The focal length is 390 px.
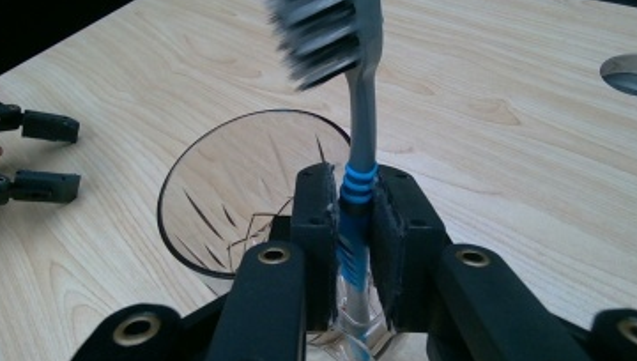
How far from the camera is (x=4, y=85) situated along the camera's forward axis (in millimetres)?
435

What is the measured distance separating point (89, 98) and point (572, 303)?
17.05 inches

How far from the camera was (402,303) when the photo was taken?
0.263 feet

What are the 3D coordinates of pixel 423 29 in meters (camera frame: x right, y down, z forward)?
(0.098, -0.141, 0.358)

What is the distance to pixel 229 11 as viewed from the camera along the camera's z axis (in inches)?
17.65

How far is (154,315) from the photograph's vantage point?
0.060m

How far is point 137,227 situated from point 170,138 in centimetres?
8.7

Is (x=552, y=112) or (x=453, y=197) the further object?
(x=552, y=112)

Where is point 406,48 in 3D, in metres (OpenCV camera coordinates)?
(0.078, -0.118, 0.343)

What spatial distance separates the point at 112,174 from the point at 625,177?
1.179 feet

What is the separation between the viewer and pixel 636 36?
0.992 feet

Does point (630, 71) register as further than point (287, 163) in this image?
Yes

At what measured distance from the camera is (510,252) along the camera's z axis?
21.1 cm

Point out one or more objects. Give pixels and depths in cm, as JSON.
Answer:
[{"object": "toothbrush", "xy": [360, 140], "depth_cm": 8.7}]

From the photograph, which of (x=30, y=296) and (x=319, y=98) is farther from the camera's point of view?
(x=319, y=98)

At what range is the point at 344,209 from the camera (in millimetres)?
97

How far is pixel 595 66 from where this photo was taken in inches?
11.38

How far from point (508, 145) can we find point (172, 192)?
0.216 m
